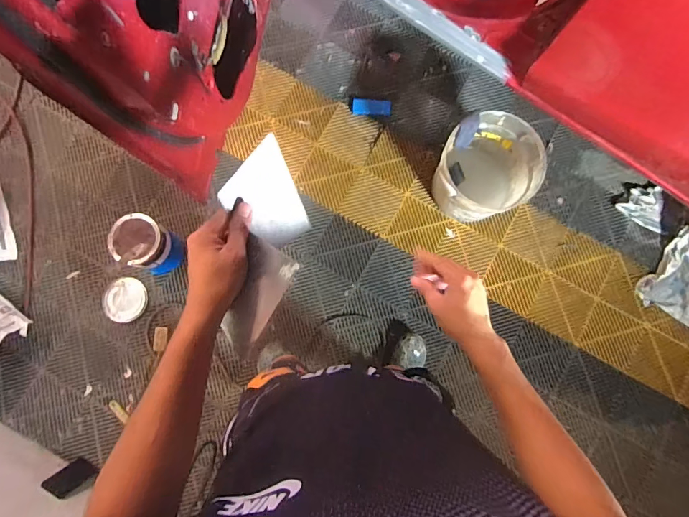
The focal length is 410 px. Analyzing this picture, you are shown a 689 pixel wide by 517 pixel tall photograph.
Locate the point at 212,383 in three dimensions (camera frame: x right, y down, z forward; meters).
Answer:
(-0.425, 0.400, 1.331)

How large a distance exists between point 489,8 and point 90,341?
5.260ft

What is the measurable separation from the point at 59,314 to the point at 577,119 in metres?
1.776

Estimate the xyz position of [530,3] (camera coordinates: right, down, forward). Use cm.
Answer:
(48.6, -66.6, 108.4)

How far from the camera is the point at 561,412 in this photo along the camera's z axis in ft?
4.613

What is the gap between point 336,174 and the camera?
5.001 ft

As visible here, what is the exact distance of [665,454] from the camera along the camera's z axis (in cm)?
136.9

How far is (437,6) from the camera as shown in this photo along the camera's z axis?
4.261ft

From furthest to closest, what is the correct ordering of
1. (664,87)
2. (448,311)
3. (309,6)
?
(309,6), (664,87), (448,311)

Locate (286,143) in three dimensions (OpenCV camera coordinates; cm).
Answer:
(-21.5, -42.3, 152.1)

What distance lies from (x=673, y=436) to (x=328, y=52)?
1.791 m

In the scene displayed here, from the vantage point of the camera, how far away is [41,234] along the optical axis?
55.72 inches

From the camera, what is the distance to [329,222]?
149.9 centimetres

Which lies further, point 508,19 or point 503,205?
point 503,205

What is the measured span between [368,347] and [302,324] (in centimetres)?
24.1

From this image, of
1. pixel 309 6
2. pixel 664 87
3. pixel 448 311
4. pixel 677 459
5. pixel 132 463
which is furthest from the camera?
pixel 309 6

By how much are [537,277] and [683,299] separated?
498mm

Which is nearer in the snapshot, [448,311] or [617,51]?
[448,311]

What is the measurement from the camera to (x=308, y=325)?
4.685 ft

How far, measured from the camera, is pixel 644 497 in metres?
1.436

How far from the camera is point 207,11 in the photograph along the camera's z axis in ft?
2.920

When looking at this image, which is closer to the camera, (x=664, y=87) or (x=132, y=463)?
(x=132, y=463)

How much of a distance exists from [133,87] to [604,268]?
1513 mm
